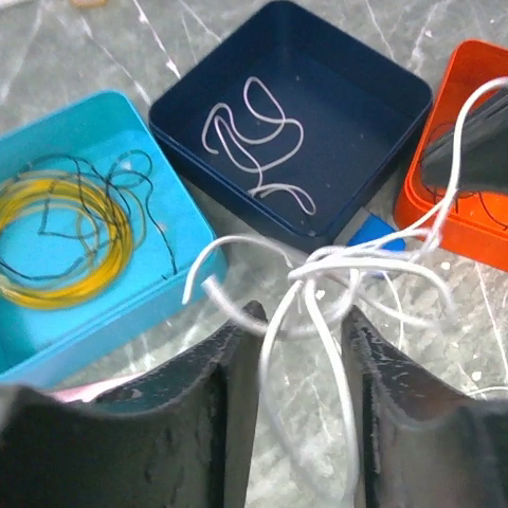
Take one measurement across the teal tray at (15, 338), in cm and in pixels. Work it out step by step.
Physical size ≈ 19.6 cm
Edge pixels: (15, 131), (113, 348)
Size in the image = √((113 − 15)² + (348 − 131)²) = 238 px
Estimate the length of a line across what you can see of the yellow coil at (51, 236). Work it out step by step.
Physical size ≈ 11.7 cm
Edge pixels: (7, 299), (91, 182)
Size in the image = √((91 − 7)² + (299 − 182)²) = 144 px
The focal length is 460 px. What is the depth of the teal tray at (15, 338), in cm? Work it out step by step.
Distance from the camera = focal length × physical size / size in the image = 460 × 19.6 / 238 = 37.9 cm
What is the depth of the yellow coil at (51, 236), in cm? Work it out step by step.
Distance from the camera = focal length × physical size / size in the image = 460 × 11.7 / 144 = 37.4 cm
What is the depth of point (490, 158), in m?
0.168
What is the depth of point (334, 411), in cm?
35.1
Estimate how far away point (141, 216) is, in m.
0.399
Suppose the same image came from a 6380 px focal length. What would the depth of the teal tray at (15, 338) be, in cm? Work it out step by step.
Distance from the camera = focal length × physical size / size in the image = 6380 × 19.6 / 238 = 525.4 cm
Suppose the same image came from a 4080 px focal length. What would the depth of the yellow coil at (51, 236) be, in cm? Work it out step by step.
Distance from the camera = focal length × physical size / size in the image = 4080 × 11.7 / 144 = 331.5 cm
